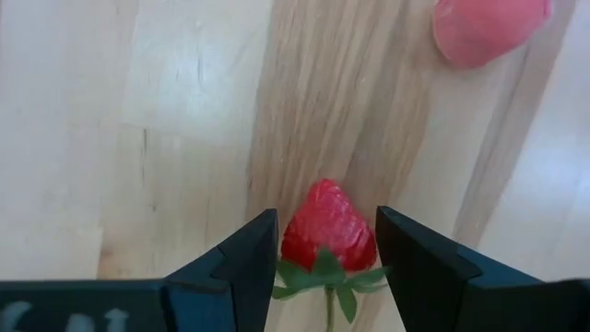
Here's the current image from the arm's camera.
The actual distance between the surface at (79, 271) and the red strawberry near (328, 229) is close to 0.099 meters.
The camera is separated from the surface at (79, 271) by 0.115 meters.
Relative to the camera, the red strawberry near (328, 229) sits at a depth of 0.097 meters.
The estimated distance from the surface at (253, 162) to the surface at (571, 74) is 0.121 meters.
In the real scene, the surface at (35, 267) and the surface at (49, 132) are separated by 0.053 meters, point to point.
The distance from the camera to the surface at (253, 162) comes out to 0.110 meters.
Judging by eye, the surface at (35, 267) is 0.114 meters from the camera.
